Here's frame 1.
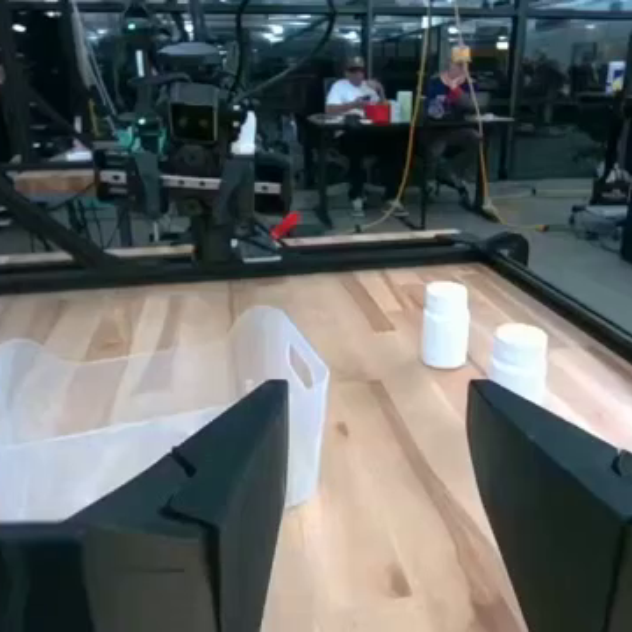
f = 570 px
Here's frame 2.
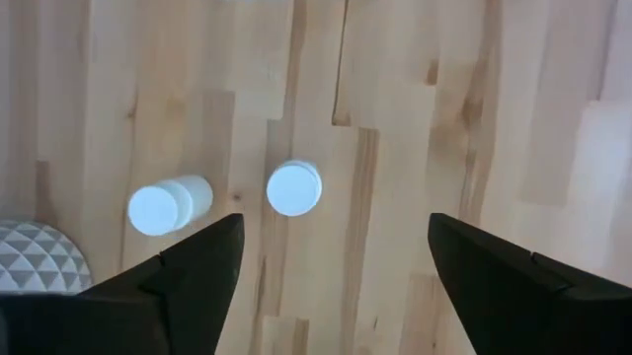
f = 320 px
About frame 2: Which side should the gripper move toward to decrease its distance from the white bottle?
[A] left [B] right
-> [A]
